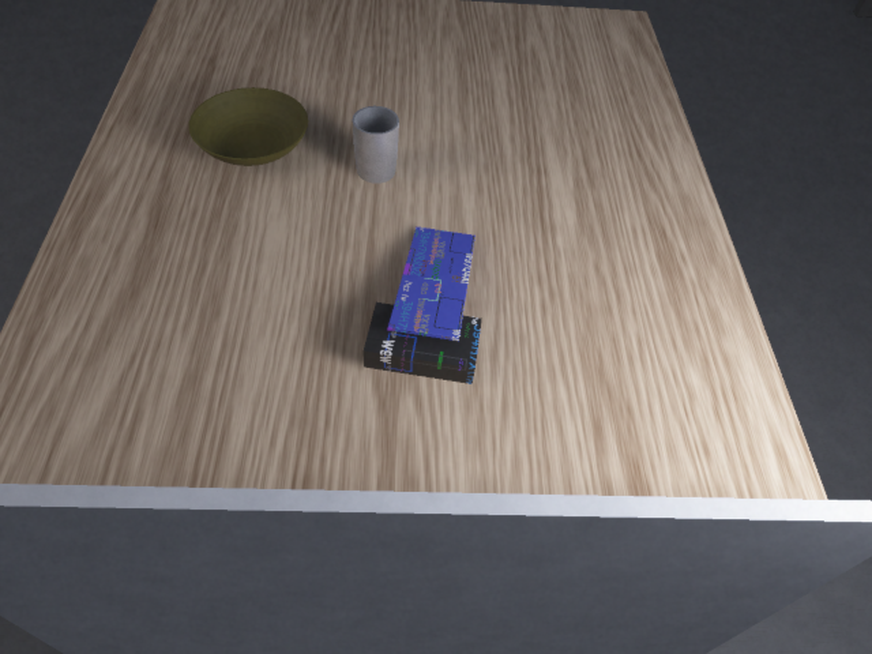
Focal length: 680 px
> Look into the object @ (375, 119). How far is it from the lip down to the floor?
~8.2 cm.
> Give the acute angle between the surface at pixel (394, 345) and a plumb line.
~90°.
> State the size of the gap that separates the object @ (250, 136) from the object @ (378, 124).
~7.7 cm.
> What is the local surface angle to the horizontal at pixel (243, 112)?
~41°.
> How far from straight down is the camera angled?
~37°.
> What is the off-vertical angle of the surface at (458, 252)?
~78°.
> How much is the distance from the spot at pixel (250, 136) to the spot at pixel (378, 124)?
~21.1 cm.
